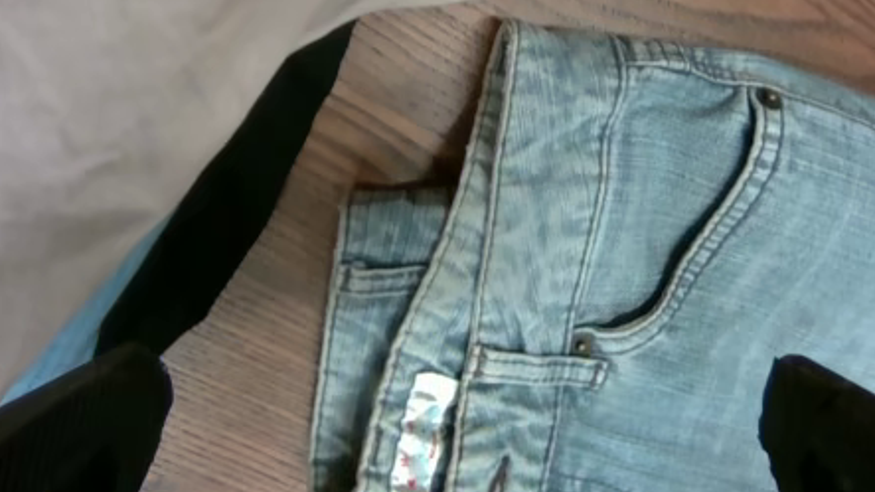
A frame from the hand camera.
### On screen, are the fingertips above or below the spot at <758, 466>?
Above.

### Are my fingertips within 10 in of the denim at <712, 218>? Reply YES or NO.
YES.

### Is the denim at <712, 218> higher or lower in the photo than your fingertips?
Higher.

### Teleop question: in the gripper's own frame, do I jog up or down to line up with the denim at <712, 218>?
Down.

